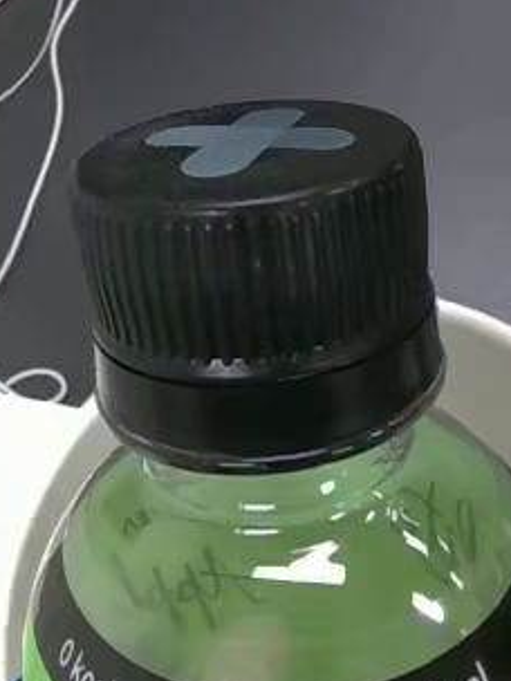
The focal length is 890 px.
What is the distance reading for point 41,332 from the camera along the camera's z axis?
4.462ft

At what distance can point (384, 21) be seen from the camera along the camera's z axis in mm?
1395

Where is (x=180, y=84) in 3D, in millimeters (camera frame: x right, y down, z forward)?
(-118, -410, 1443)

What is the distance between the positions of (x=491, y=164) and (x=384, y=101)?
19.6cm

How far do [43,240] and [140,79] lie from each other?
308 mm

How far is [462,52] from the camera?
4.416 feet

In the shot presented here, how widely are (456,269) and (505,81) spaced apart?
1.024 feet

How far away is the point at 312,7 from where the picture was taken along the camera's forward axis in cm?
143.3

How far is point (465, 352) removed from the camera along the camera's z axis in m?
0.28

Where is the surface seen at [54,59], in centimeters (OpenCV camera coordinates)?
(-33.1, -46.7, 151.5)

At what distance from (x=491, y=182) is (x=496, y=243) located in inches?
3.77

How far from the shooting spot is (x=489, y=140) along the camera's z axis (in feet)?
4.23

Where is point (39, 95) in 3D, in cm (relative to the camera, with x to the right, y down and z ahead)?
(-35.3, -40.3, 149.9)

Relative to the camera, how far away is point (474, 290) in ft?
4.01

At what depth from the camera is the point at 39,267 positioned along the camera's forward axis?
1.40 m

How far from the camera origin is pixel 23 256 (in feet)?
4.62
